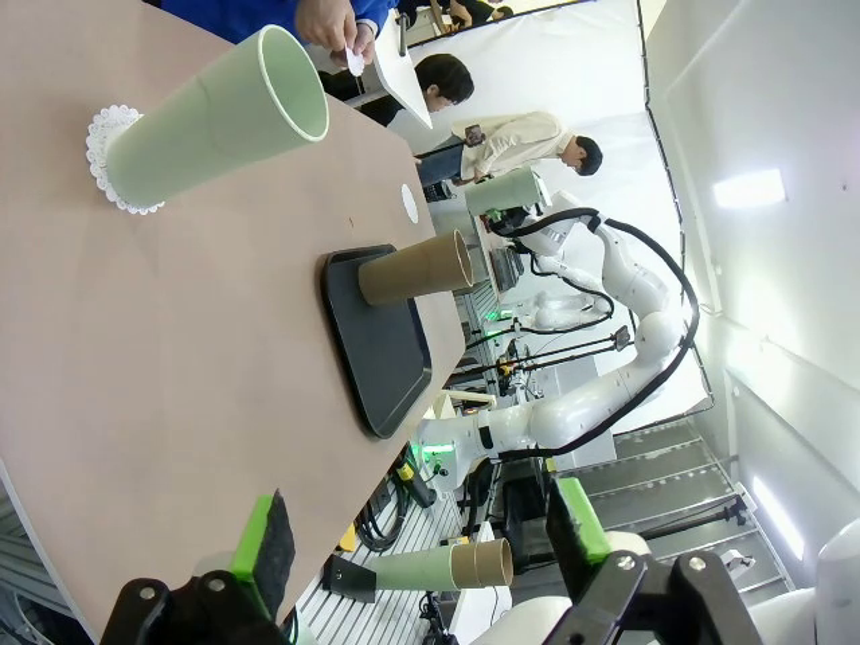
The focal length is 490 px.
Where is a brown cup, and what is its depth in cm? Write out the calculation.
Location: (434, 265)
Edges: (406, 247), (422, 294)
Size in the image = sqrt((422 - 406)^2 + (294 - 247)^2) = 50 px
Physical size: about 7.1 cm
Depth = focal length * physical size / size in the image = 490 * 7.1 / 50 = 69.6 cm
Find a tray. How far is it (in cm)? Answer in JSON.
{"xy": [380, 341], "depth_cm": 73.9}
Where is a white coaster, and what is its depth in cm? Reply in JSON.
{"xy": [114, 120], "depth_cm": 30.9}
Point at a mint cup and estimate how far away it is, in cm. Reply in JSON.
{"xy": [255, 106], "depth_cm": 25.4}
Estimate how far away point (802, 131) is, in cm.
180.9
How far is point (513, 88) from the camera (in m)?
2.823
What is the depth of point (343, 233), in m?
0.706
